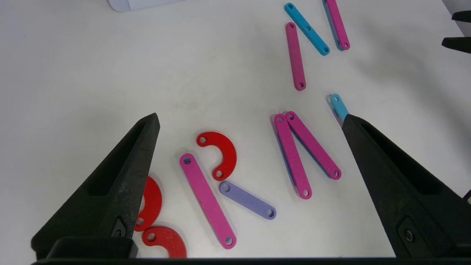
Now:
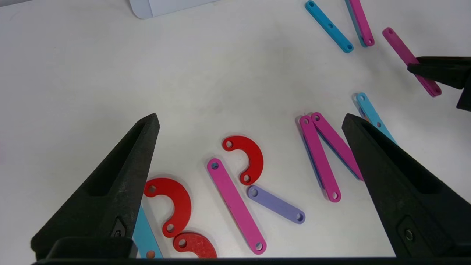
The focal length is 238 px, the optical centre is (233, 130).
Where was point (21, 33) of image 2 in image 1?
out of view
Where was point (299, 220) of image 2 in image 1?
[270, 216]
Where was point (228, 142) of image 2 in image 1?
[202, 138]
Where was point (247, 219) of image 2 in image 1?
[218, 214]
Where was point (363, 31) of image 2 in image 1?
[339, 34]
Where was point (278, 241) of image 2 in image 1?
[248, 236]
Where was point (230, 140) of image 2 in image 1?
[205, 136]
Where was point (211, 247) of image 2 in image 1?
[180, 241]
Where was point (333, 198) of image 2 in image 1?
[304, 195]
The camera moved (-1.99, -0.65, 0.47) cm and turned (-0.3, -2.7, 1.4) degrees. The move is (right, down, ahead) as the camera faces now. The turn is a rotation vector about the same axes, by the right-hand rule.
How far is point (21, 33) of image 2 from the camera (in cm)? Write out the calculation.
Match in image 1: out of view, so can't triangulate
Depth ≈ 29.8 cm
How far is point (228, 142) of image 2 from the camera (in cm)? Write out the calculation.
Match in image 1: (202, 138)
Lens distortion: small
Corrected for the turn = (202, 138) rotated by (0.3, 2.7, -1.4) degrees = (214, 137)
Parallax in x = 214 − 228 = -14 px
Pixels from centre = 214 − 233 = -19 px
Depth = (focal length × move right − pixels from centre × move ahead) / parallax = (238 × (-1.99) − (-19) × 0.47) / (-14) = (-473.62 − (-8.93)) / (-14) = -464.69 / (-14) = 33.2 cm
